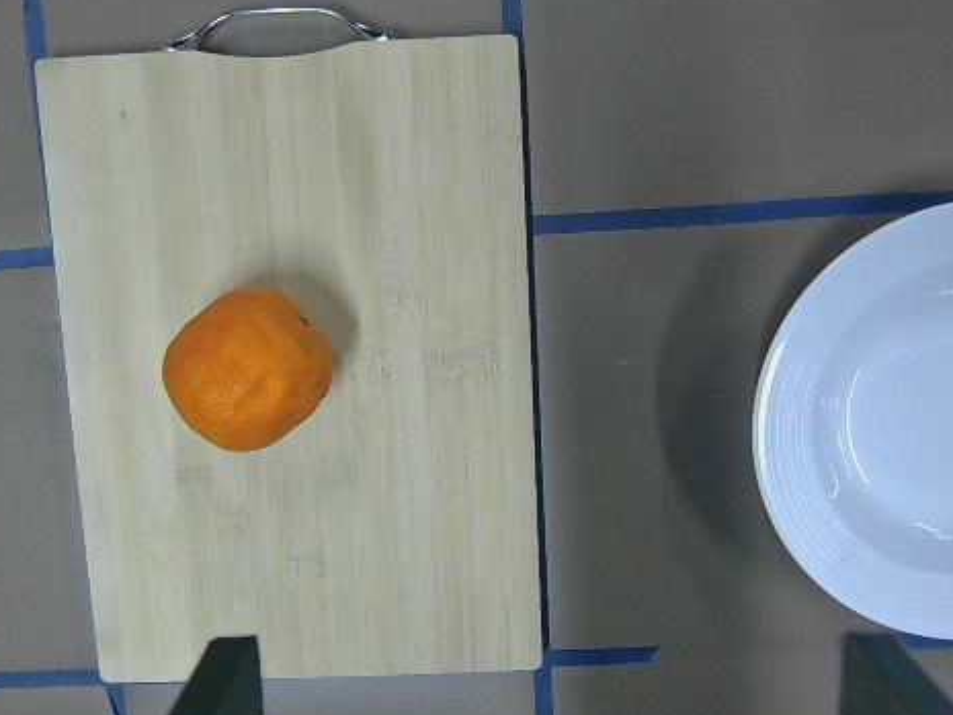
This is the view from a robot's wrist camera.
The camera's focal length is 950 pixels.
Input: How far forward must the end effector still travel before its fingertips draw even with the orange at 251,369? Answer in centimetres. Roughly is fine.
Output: 26 cm.
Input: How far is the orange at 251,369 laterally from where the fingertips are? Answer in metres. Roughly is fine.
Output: Left by 0.11 m.
